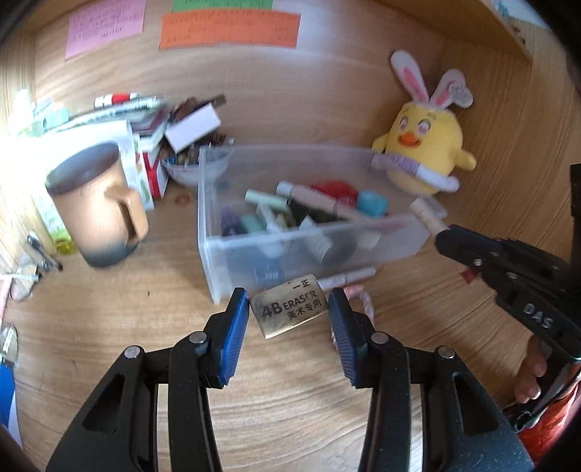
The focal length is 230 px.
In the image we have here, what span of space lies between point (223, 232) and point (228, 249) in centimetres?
8.0

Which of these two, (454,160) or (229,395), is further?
(454,160)

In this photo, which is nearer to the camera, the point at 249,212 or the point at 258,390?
the point at 258,390

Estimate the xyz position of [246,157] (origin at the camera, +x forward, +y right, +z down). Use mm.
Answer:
(270, -54, -98)

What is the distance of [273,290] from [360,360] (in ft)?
0.215

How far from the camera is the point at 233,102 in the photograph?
0.311 metres

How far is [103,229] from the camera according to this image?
16.3 centimetres

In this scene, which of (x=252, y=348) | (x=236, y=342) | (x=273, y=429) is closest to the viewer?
(x=236, y=342)

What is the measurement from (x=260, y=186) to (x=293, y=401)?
26.0cm

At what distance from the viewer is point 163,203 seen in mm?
285

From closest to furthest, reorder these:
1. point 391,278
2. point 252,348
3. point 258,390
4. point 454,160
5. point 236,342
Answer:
point 236,342
point 258,390
point 252,348
point 391,278
point 454,160

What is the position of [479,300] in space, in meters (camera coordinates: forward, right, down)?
(0.223, 0.255, 0.087)

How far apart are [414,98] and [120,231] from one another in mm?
515

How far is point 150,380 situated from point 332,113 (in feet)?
1.420

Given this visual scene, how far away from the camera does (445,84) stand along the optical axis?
0.288 metres

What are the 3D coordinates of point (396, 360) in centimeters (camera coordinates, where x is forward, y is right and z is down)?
(6.4, 3.6, 4.3)

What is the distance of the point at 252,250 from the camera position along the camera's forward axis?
0.526ft

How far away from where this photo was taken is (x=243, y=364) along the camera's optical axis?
15.7 centimetres

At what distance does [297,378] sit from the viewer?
154 mm

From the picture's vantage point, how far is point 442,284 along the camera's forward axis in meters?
0.239

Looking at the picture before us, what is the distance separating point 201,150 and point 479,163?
0.458 meters

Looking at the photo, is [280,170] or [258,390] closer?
[258,390]

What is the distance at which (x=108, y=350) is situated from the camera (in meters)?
0.135
